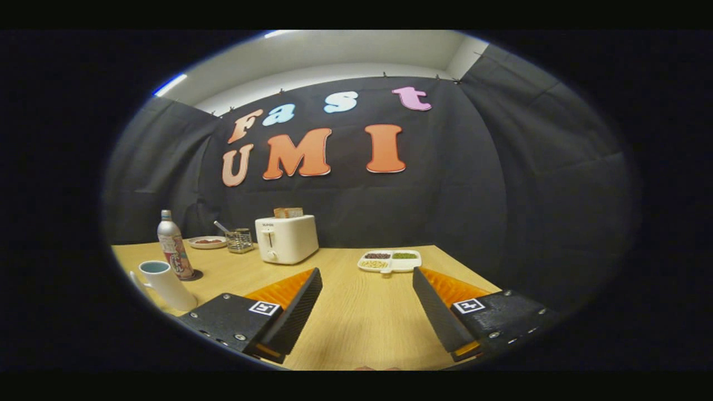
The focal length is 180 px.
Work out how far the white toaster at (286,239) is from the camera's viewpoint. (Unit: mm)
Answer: Roughly 429 millimetres
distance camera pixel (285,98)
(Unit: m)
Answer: Roughly 0.807 metres
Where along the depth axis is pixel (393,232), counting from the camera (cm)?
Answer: Roughly 71.4 centimetres
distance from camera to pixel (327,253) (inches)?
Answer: Roughly 23.3 inches
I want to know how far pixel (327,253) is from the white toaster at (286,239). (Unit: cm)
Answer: Roughly 20.0 centimetres
